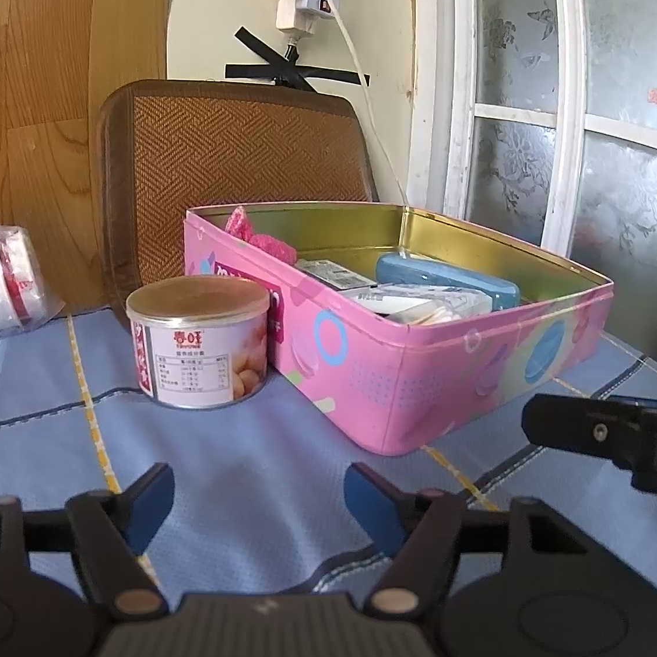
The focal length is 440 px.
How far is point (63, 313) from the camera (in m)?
0.377
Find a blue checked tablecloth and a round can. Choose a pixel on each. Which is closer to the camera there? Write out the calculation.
Blue checked tablecloth: at (34, 390), depth ≈ 25.6 cm
Round can: at (200, 343), depth ≈ 22.3 cm
Comparison: 22.3 < 25.6
Closer: round can
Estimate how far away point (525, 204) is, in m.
0.526
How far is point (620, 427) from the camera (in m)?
0.088
